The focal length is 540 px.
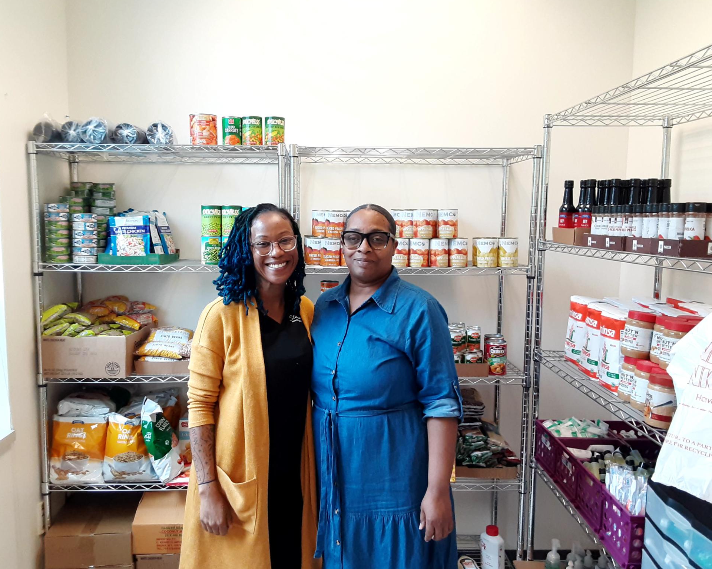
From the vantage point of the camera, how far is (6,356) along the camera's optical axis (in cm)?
209

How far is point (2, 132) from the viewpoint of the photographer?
2051 mm

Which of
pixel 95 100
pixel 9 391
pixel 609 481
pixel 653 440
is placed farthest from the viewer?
pixel 95 100

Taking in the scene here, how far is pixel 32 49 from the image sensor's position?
227 centimetres

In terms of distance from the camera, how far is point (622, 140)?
9.00 feet

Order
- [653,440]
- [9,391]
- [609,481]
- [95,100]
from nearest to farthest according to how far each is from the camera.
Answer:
[653,440] < [609,481] < [9,391] < [95,100]

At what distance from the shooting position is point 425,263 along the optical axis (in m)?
2.35

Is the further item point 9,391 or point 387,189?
point 387,189

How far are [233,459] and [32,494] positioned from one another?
1286 millimetres

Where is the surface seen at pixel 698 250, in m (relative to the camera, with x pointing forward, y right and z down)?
(1.43, 0.90, -0.09)

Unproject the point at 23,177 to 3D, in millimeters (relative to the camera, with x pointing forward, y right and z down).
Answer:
(2209, -1373, -442)

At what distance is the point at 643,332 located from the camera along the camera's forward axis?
5.38ft

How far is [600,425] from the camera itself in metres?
2.22

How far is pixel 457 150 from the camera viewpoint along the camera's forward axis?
2.36m

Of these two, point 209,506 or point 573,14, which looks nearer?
point 209,506

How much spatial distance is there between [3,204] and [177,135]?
2.83 feet

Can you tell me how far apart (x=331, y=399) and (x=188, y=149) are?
1.33m

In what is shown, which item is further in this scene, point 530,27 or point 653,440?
point 530,27

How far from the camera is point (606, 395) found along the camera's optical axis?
71.2 inches

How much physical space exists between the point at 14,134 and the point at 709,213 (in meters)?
2.44

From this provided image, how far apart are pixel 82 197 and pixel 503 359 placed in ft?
6.71

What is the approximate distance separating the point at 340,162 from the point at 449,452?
5.35 feet

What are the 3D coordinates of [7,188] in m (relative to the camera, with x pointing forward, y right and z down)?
(2.09, -1.36, -0.38)
